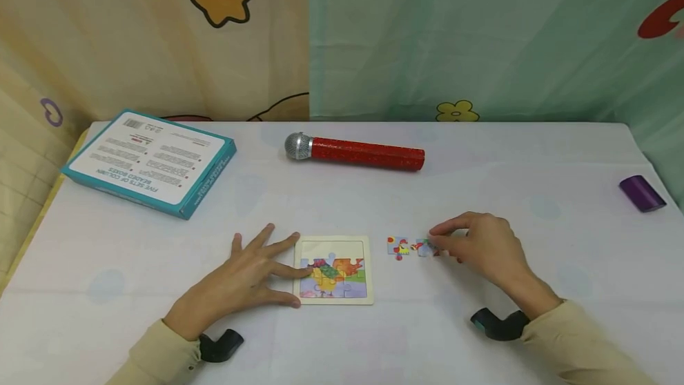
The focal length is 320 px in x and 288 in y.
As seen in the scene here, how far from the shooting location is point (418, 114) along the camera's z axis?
68.9 cm

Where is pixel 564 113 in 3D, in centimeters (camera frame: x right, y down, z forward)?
(44.3, -17.4, 68.8)

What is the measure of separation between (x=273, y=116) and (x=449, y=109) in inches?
13.93

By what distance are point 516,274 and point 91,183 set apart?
0.61 m

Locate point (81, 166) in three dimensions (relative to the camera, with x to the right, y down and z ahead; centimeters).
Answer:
(-42.0, -4.6, 48.6)

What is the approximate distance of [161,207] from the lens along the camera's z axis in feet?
1.53

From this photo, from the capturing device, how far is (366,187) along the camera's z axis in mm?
540

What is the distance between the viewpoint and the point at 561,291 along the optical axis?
461 millimetres

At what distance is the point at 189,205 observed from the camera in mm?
475

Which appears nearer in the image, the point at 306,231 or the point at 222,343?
the point at 222,343

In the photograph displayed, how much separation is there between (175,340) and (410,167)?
42.8 centimetres

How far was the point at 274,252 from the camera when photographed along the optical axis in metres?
0.43

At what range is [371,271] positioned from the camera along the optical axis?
0.46 metres

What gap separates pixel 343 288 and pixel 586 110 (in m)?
0.63

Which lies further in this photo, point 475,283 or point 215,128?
point 215,128

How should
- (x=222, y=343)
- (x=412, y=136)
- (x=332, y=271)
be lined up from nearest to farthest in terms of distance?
(x=222, y=343)
(x=332, y=271)
(x=412, y=136)

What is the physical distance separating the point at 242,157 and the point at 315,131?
141 millimetres

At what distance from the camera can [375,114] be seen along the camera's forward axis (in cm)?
67.5

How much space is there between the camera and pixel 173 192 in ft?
1.54

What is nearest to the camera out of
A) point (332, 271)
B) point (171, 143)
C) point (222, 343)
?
point (222, 343)

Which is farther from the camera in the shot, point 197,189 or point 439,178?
point 439,178

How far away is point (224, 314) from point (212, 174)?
25.6cm

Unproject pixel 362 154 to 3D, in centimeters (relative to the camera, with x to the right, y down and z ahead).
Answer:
(3.5, -7.1, 55.2)
